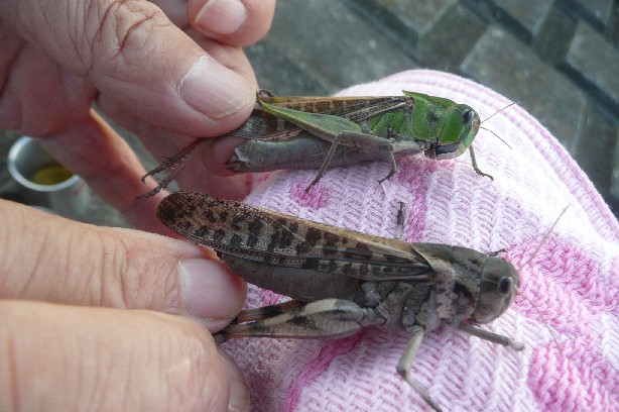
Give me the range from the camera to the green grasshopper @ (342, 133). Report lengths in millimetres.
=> 134 mm.
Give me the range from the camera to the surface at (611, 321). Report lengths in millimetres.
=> 115 mm.
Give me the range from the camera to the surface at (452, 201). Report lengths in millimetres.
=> 126 mm.
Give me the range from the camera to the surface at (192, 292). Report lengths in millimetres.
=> 110 mm.
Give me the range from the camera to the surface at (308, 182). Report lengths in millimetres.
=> 135 mm.
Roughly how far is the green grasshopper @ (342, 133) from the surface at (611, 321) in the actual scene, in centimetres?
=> 4.7 cm.
